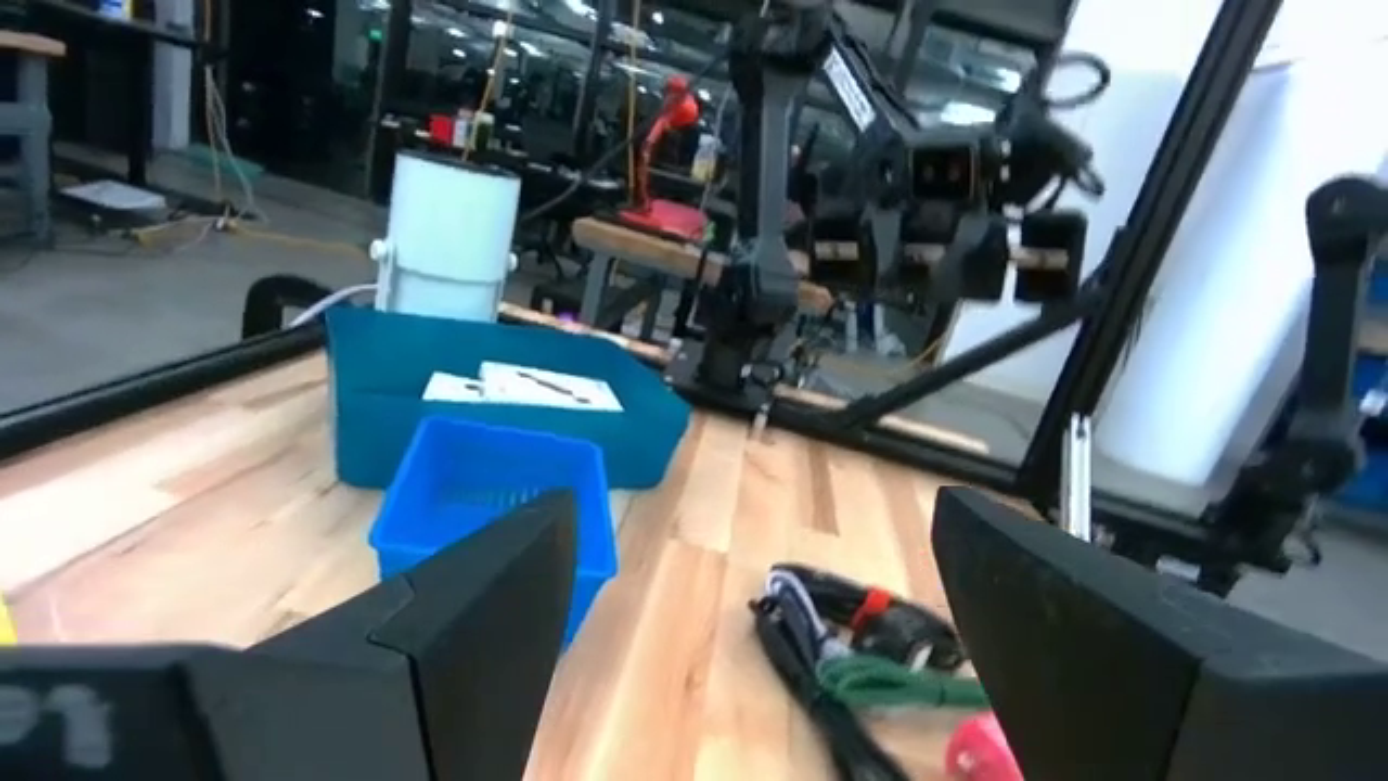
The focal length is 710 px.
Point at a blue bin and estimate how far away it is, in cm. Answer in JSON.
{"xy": [387, 348], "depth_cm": 58.8}
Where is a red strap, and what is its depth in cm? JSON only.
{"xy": [875, 599], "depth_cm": 44.2}
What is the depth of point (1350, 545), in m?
4.078
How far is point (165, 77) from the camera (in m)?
4.201
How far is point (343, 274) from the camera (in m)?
3.593
